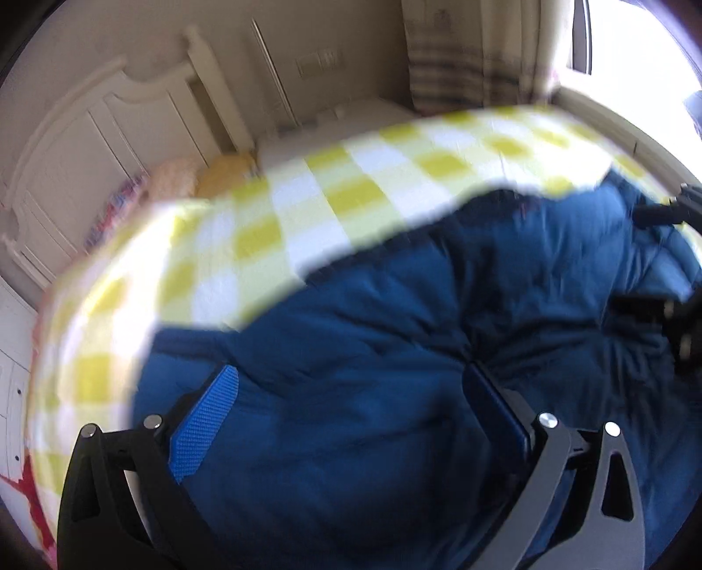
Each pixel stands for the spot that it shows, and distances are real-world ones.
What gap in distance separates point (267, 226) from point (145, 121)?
37.49 inches

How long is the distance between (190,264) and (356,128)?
27.31 inches

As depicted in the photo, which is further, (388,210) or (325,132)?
(325,132)

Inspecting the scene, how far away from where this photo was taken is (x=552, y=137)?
29.5cm

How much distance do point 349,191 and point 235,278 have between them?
147 millimetres

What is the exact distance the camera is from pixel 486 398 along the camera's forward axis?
85 millimetres

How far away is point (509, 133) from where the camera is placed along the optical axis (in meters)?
0.31

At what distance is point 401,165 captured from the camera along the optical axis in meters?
0.29

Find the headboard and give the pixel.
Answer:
(110, 145)

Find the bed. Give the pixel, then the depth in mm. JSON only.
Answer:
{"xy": [246, 237], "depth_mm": 273}

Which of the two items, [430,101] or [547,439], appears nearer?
[547,439]

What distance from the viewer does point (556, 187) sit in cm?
22.7

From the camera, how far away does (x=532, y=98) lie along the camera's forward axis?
1.198 feet

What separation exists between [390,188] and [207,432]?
26.3 centimetres

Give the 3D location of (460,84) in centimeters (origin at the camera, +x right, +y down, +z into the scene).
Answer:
(34.7, -64.2, 61.9)

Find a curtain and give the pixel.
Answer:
(461, 57)

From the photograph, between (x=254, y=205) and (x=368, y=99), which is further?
(x=368, y=99)

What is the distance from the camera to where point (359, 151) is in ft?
1.08

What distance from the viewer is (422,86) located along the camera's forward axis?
2.204 feet

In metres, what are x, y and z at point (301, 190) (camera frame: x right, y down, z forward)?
(-0.056, -0.114, 0.300)
